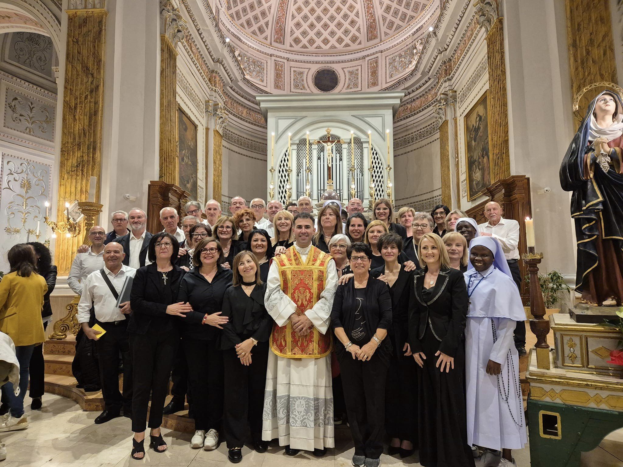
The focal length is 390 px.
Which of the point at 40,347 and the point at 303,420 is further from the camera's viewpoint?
the point at 40,347

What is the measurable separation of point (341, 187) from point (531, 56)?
6227 mm

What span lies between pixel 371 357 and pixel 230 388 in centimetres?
116

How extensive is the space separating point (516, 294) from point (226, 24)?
13123 mm

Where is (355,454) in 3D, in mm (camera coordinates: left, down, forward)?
(-326, 1652, 2918)

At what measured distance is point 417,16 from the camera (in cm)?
1302

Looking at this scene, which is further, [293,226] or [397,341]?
[293,226]

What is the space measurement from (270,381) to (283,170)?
962 cm

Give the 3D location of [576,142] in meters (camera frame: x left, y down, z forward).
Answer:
(-2.03, -0.70, 2.99)

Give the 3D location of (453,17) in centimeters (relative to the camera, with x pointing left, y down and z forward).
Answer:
(-343, -522, 942)

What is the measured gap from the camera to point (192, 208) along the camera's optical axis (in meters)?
4.85

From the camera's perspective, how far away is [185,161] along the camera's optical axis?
9.22 metres

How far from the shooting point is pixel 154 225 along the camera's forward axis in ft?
23.8

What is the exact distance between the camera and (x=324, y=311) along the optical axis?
3094 mm

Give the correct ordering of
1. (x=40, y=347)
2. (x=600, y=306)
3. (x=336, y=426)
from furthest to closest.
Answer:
(x=40, y=347), (x=336, y=426), (x=600, y=306)

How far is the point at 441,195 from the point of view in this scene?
1094 cm

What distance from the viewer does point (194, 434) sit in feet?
11.1

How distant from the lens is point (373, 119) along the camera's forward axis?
1233cm

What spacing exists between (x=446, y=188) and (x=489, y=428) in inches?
339

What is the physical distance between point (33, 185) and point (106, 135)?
494 centimetres

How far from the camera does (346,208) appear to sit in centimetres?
773

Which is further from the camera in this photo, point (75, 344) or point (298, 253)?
point (75, 344)

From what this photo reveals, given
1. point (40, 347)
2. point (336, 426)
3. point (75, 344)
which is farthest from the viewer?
point (75, 344)
